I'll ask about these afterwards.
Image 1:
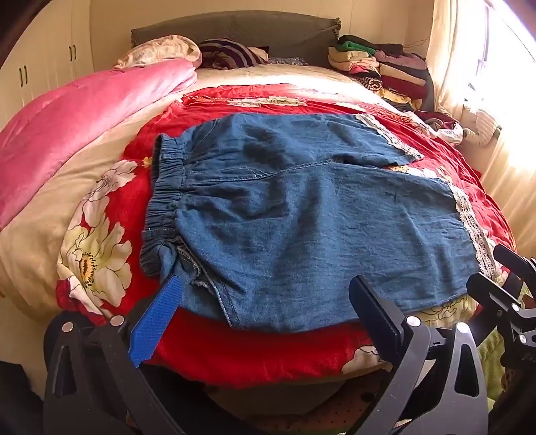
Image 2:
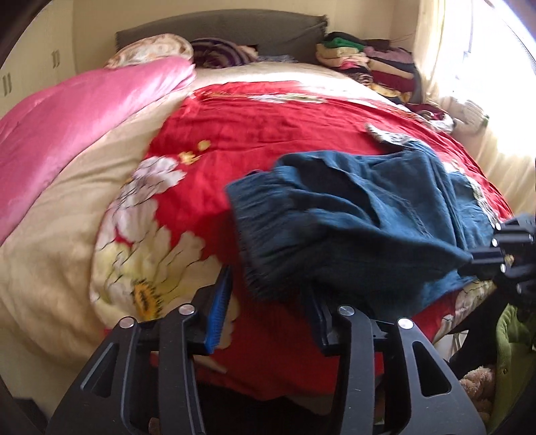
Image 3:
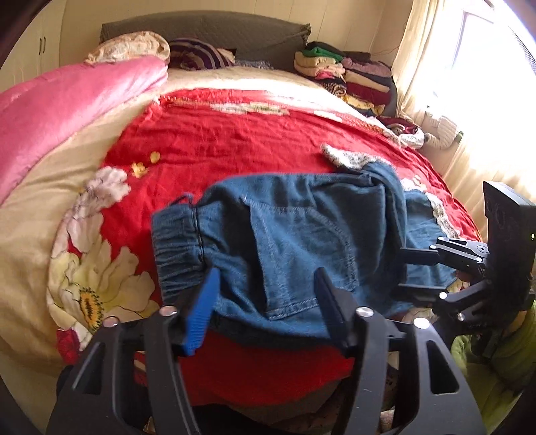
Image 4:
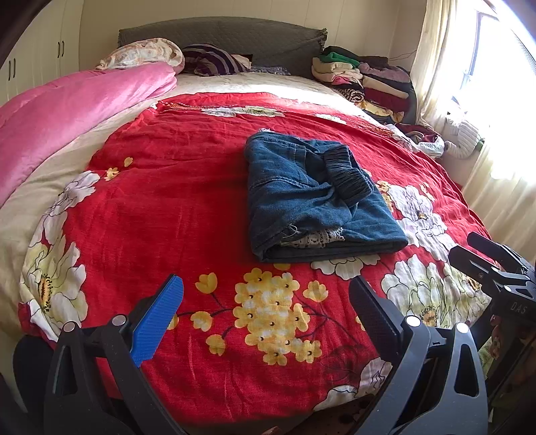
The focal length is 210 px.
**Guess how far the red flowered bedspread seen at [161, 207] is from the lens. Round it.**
21 cm.

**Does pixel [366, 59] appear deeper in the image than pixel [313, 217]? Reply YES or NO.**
YES.

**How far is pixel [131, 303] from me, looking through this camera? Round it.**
14 cm.

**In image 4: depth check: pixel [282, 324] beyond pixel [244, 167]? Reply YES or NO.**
NO.

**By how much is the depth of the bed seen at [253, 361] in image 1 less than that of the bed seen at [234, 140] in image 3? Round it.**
16 cm.

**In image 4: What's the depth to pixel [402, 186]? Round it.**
31 cm.

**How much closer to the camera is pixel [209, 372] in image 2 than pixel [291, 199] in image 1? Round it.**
11 cm.

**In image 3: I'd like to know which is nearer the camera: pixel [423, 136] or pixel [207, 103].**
Pixel [207, 103].

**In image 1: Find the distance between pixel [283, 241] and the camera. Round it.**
19 cm.

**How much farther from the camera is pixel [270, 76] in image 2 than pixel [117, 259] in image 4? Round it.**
60 cm.

